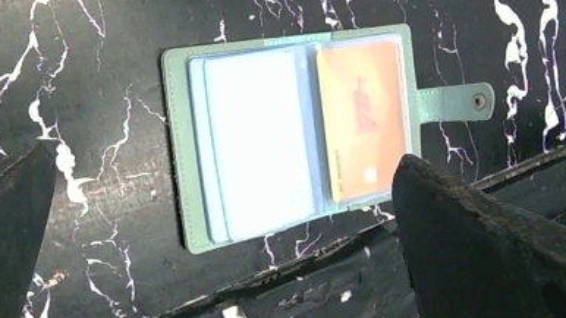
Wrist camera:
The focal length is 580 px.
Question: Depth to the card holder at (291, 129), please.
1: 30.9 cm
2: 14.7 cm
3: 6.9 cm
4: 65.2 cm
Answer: 1: 30.9 cm

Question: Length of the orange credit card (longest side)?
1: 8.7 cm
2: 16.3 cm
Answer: 1: 8.7 cm

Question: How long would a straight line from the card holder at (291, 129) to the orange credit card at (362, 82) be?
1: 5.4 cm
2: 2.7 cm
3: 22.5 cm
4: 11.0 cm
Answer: 1: 5.4 cm

